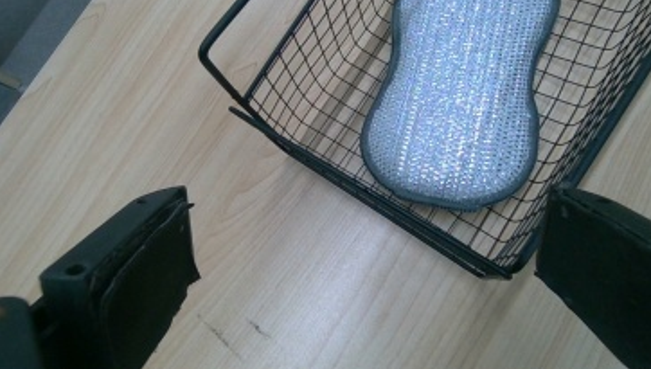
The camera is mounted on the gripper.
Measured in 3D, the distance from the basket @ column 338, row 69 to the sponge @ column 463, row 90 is 0.09 m.
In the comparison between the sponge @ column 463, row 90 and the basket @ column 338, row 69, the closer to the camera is the sponge.
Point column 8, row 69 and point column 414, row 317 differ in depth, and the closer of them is point column 414, row 317.
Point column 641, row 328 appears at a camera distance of 0.07 m.
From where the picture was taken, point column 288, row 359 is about 0.24 m away.
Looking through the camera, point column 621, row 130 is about 0.22 m away.
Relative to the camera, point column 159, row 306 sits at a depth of 0.08 m.
